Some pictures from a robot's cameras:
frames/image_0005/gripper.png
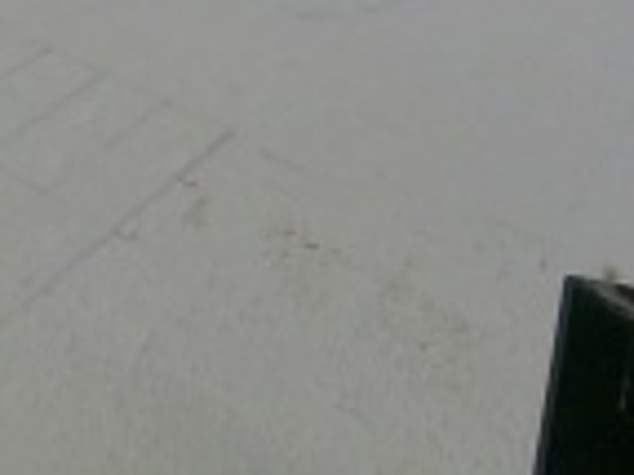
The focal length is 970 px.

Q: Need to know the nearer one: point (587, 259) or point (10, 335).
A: point (10, 335)
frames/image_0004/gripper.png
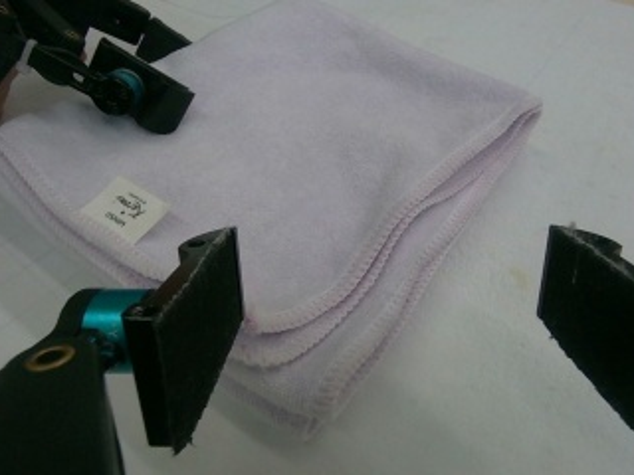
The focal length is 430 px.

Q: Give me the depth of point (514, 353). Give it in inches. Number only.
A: 5.9
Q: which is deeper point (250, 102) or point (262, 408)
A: point (250, 102)
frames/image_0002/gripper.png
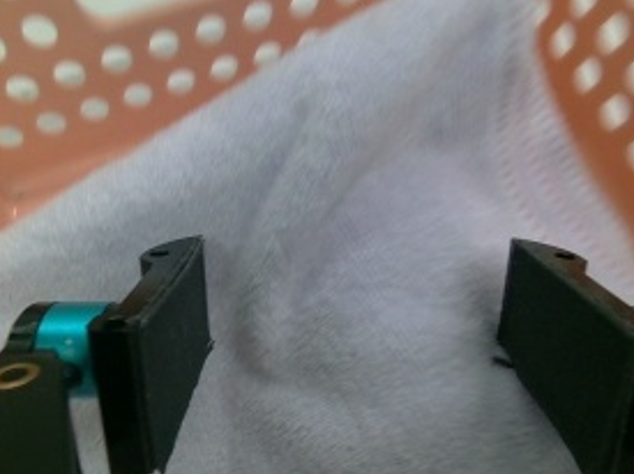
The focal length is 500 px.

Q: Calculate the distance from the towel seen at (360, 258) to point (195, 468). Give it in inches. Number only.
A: 2.8
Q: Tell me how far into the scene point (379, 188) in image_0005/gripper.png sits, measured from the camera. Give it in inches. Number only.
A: 9.2
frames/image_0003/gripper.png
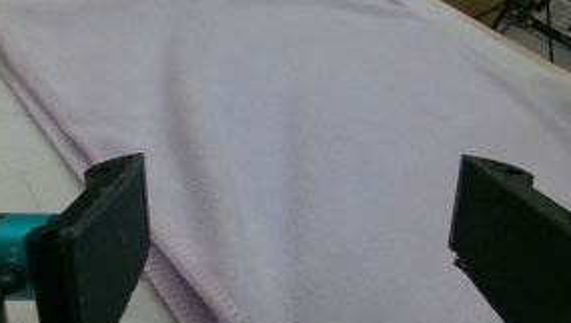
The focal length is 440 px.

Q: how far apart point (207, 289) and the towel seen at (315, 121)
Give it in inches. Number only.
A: 5.2
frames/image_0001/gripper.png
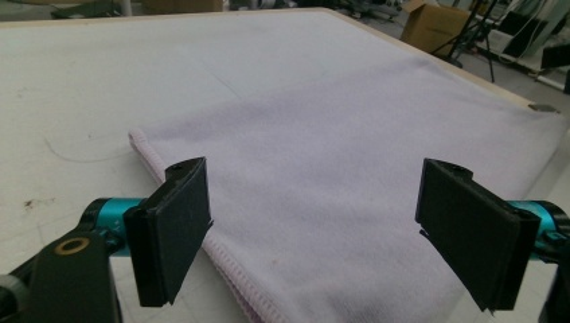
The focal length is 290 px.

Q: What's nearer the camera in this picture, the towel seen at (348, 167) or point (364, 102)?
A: towel seen at (348, 167)
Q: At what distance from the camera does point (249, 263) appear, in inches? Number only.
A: 5.5
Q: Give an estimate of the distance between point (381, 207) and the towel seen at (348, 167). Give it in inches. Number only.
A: 1.6
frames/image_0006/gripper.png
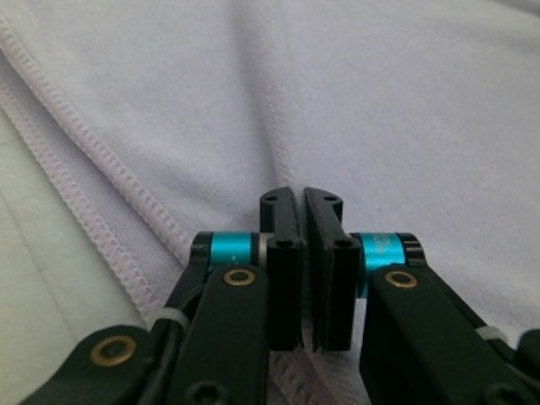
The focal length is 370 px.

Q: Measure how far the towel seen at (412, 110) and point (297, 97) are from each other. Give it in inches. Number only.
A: 2.3
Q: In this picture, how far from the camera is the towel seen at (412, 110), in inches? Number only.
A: 6.9
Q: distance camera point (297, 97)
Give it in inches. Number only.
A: 6.1
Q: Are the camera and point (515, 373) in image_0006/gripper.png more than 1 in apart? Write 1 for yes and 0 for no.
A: 1
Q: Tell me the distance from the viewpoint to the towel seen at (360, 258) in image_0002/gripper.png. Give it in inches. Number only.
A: 5.8
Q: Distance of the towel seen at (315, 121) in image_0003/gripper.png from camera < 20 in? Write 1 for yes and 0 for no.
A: 1
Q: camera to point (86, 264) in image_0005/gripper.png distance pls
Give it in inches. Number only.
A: 7.7
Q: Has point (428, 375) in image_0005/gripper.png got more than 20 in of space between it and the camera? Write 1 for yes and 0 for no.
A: 0
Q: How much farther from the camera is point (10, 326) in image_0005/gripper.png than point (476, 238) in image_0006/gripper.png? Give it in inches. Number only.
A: 1.9
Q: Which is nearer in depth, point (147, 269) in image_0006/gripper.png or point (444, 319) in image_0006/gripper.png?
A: point (444, 319) in image_0006/gripper.png
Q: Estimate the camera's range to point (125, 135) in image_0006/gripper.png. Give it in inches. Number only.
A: 4.4
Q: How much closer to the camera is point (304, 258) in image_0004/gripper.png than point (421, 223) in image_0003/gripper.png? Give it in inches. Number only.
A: 1.5
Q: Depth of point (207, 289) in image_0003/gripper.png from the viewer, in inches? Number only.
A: 5.8
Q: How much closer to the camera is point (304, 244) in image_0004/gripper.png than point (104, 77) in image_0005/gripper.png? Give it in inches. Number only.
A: 2.7
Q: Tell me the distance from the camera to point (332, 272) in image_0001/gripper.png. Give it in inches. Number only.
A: 5.9
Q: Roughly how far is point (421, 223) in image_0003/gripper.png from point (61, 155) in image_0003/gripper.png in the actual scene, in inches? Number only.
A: 6.5
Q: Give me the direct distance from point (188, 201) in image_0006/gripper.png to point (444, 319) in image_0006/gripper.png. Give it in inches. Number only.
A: 2.7
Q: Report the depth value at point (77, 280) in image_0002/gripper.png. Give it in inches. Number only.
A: 4.3
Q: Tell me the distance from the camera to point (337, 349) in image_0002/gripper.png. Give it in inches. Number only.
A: 5.5
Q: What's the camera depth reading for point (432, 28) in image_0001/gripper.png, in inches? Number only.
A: 96.4
